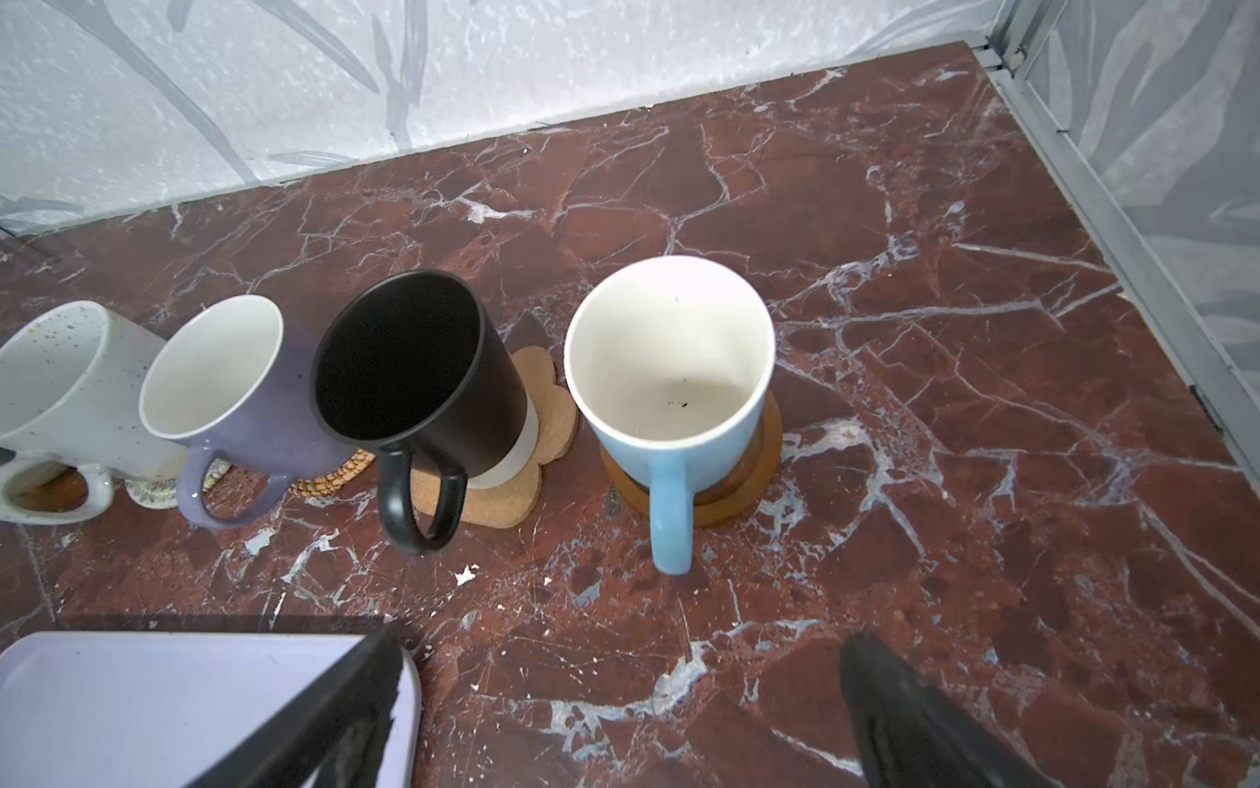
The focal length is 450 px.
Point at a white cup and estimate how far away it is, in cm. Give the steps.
Position in the image: (98, 436)
Opposite edges: (93, 302), (93, 516)
Size in the image = 516 - 302 = 214 px
Real size ≈ 12.7 cm
Depth = focal length * real size / size in the image = 450 * 12.7 / 214 = 26.7 cm
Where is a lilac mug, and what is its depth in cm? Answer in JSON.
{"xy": [256, 419], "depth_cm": 24.1}
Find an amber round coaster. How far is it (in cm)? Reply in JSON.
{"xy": [312, 488], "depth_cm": 30.9}
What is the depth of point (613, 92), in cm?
45.9
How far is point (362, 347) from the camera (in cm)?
23.5
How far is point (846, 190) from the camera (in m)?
0.34
